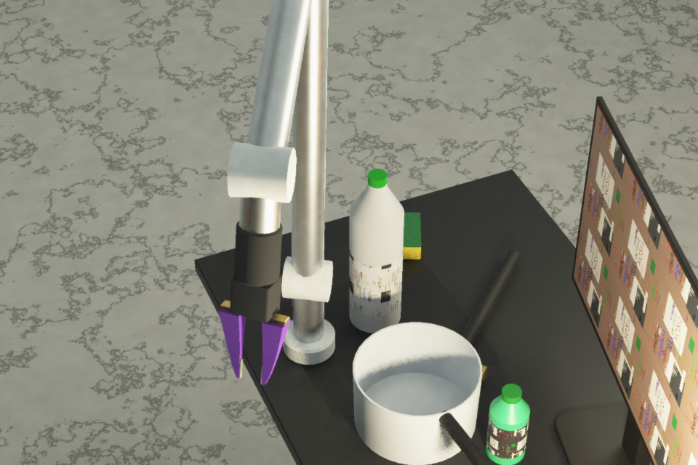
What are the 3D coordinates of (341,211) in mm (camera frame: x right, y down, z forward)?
(-20, -54, 3921)

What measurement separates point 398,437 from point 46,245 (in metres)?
1.79

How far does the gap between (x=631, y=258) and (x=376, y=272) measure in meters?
0.46

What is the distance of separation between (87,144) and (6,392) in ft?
3.03

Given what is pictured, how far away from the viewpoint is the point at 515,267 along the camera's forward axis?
2.63m

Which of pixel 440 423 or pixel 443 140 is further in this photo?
pixel 443 140

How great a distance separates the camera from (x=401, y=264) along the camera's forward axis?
2463 millimetres

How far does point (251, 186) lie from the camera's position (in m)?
1.78

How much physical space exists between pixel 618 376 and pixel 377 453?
1.278 ft

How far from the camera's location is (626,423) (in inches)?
90.36

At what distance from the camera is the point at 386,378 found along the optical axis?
244.2 cm

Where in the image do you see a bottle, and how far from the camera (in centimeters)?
[376,256], 240.7 centimeters

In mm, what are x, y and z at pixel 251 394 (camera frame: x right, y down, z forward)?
(-225, 372, 3444)

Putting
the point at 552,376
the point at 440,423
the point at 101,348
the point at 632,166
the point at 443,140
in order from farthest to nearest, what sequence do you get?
the point at 443,140 → the point at 101,348 → the point at 552,376 → the point at 440,423 → the point at 632,166

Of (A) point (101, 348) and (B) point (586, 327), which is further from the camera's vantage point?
(A) point (101, 348)

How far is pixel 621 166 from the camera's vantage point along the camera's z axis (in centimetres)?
214.0

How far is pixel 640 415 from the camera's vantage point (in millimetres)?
2189

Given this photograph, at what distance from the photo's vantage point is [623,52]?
446.2 cm
